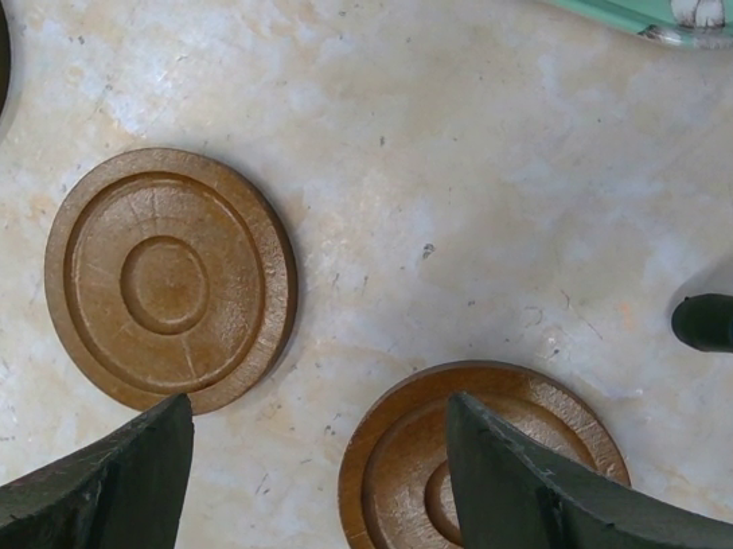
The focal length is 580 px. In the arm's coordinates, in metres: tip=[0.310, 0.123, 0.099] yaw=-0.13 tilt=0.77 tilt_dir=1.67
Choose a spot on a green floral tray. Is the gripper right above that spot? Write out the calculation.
Green floral tray: pixel (691, 32)
Where the gripper would land: (367, 351)
Offset right in the picture: about 0.102 m
Offset up in the picture: about 0.106 m
Picture right, in the arm's axes = (cos(yaw), sin(yaw)) = (cos(-0.13), sin(-0.13)) = (0.992, -0.130)
Picture up, in the arm's axes = (-sin(yaw), cos(yaw)) = (0.130, 0.992)
Move = offset right * picture right + offset up * picture up = 0.102 * (0.992, -0.130) + 0.106 * (0.130, 0.992) = (0.115, 0.092) m
Target = tip + move = (0.310, 0.123) + (0.115, 0.092) = (0.425, 0.215) m
Distance to move = sqrt(0.115^2 + 0.092^2) = 0.147 m
Lined up (within 0.02 m)? 0.147 >= 0.02, so no
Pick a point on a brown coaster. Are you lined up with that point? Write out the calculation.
Brown coaster: pixel (168, 261)
Where the gripper would land: (367, 351)
Offset right in the picture: about -0.082 m
Offset up in the picture: about 0.035 m
Picture right, in the arm's axes = (cos(yaw), sin(yaw)) = (cos(-0.13), sin(-0.13)) = (0.992, -0.130)
Picture up, in the arm's axes = (-sin(yaw), cos(yaw)) = (0.130, 0.992)
Move = offset right * picture right + offset up * picture up = -0.082 * (0.992, -0.130) + 0.035 * (0.130, 0.992) = (-0.077, 0.045) m
Target = tip + move = (0.310, 0.123) + (-0.077, 0.045) = (0.233, 0.168) m
Distance to move = sqrt((-0.077)^2 + 0.045^2) = 0.089 m
Lined up (within 0.02 m)? 0.089 >= 0.02, so no
